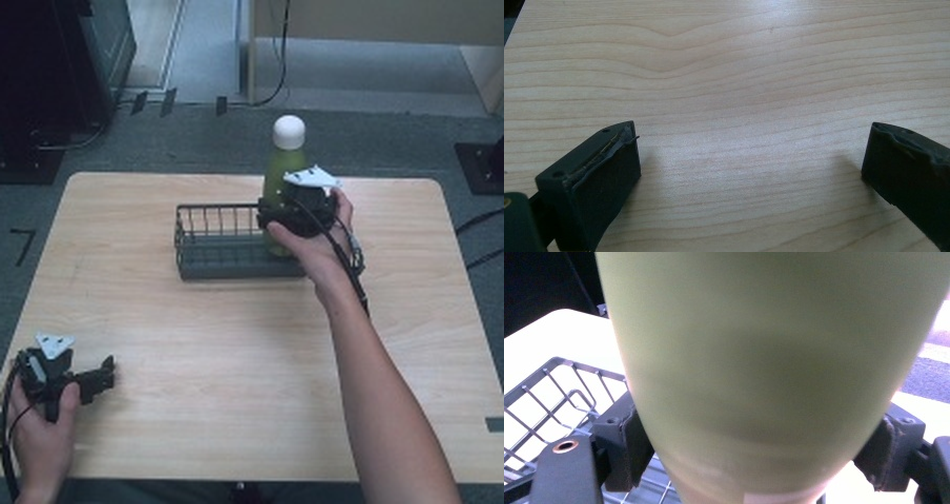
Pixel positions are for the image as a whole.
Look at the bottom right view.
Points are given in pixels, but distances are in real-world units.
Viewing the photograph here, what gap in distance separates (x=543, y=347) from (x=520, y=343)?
44 mm

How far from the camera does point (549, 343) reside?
396mm

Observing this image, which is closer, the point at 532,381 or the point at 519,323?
the point at 532,381

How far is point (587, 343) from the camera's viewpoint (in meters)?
0.39

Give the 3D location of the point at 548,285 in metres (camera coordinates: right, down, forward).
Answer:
(-0.698, -0.364, 0.890)

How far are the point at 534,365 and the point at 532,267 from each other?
0.72m

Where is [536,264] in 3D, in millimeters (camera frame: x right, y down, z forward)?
(-694, -415, 828)

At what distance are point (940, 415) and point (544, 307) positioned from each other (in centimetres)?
120.8

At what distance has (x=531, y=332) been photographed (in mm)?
415

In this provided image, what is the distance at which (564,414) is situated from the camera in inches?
11.36

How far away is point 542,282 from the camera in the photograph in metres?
0.87

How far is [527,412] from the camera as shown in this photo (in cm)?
29.9

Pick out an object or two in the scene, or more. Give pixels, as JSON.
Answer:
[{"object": "bottle", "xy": [767, 366]}]

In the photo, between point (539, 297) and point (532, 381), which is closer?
point (532, 381)

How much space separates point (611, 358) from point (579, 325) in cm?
12.9

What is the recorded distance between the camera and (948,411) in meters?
0.29

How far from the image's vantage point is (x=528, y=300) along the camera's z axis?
0.84 metres
